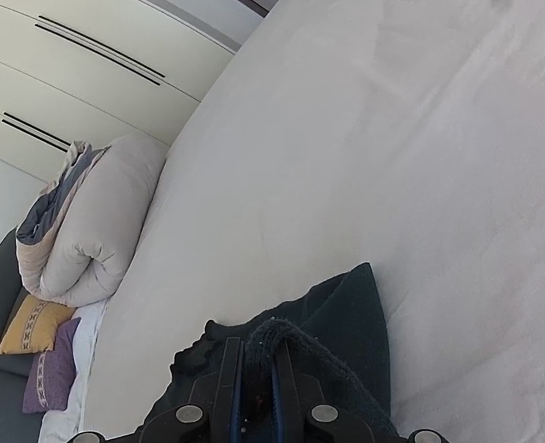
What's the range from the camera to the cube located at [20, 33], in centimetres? not found
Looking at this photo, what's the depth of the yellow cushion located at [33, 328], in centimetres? 124.6
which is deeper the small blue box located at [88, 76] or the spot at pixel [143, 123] not visible
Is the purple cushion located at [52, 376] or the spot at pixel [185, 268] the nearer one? spot at pixel [185, 268]
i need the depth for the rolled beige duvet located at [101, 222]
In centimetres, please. 112.4
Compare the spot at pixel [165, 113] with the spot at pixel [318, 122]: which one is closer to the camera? spot at pixel [318, 122]
